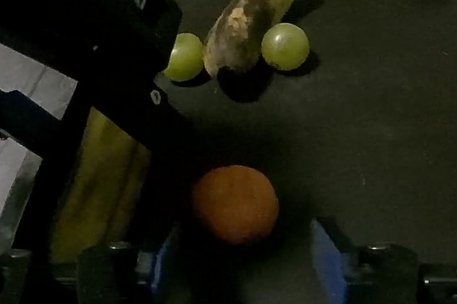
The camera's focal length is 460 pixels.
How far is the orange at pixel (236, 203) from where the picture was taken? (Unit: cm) 16.2 centimetres from the camera.
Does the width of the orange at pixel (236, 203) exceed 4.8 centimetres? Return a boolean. False
